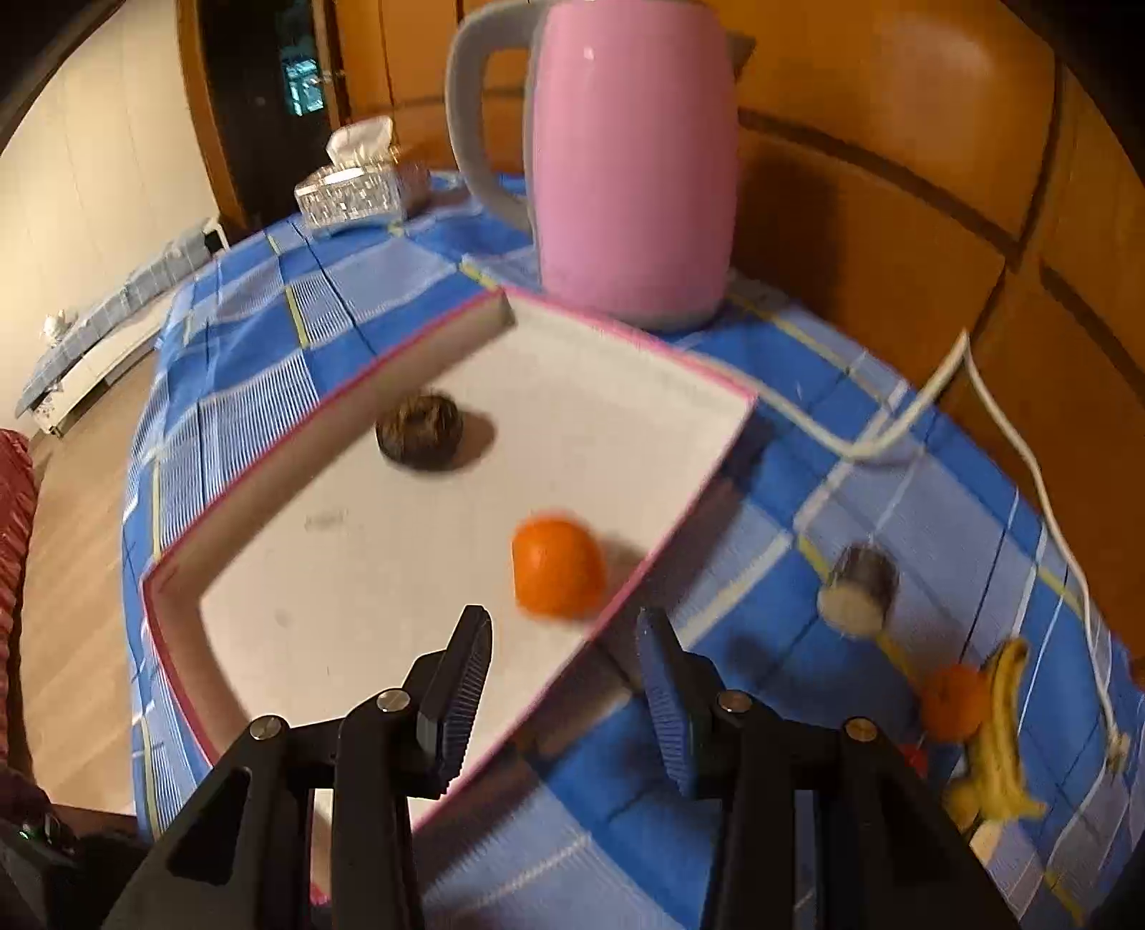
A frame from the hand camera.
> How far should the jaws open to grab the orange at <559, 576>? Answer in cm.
3.6 centimetres.
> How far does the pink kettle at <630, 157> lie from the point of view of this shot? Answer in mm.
190 millimetres.
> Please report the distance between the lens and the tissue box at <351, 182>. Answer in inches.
16.5 inches.
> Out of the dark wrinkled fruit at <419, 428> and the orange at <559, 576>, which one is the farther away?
The dark wrinkled fruit.
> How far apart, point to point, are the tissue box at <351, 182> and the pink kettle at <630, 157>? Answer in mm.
449 millimetres.
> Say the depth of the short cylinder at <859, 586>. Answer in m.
0.153 metres.
